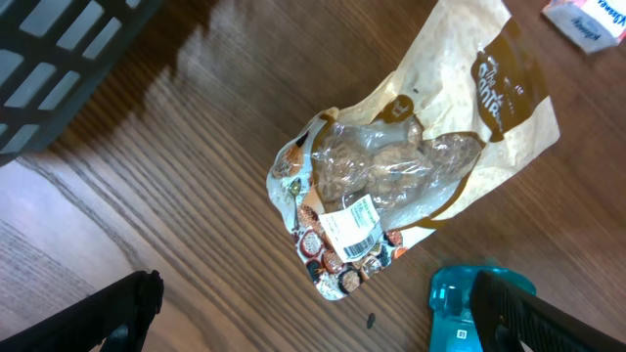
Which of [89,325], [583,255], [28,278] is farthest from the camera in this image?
[583,255]

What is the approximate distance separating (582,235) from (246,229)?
285 mm

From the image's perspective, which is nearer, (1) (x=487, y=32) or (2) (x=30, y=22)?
(2) (x=30, y=22)

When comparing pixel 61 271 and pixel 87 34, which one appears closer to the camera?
pixel 87 34

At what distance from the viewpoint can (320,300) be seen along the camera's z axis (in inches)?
9.82

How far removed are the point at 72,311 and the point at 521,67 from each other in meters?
0.270

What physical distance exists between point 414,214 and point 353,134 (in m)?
0.087

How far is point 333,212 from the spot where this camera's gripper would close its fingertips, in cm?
11.9

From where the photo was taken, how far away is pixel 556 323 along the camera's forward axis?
0.064m

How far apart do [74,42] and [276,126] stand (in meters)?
0.123

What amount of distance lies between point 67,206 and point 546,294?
0.389m

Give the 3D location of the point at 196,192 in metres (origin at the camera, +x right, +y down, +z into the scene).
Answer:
(-0.086, 0.011, 0.231)

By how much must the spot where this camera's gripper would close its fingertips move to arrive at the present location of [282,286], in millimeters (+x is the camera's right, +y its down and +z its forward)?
(-24, 51, 150)

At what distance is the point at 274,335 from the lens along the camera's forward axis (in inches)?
9.75

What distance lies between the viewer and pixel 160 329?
237 millimetres

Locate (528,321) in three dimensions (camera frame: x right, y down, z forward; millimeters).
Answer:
(48, 32, 70)

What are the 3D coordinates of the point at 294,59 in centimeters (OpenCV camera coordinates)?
(-1.4, -8.5, 23.1)

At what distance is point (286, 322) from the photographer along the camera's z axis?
0.248 metres

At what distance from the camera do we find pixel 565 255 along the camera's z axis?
272 millimetres

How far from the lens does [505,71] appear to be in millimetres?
216

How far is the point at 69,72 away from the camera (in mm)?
162

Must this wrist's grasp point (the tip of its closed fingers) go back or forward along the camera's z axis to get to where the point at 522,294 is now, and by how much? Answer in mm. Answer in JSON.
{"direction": "back", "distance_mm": 20}

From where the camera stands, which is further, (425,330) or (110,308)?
(425,330)

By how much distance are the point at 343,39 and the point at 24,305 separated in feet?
0.981

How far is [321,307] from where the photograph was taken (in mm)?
250

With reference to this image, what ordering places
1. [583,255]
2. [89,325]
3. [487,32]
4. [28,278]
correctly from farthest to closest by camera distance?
[583,255], [28,278], [487,32], [89,325]

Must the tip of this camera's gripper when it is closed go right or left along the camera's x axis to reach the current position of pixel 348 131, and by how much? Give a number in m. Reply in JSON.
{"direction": "right", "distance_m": 0.023}
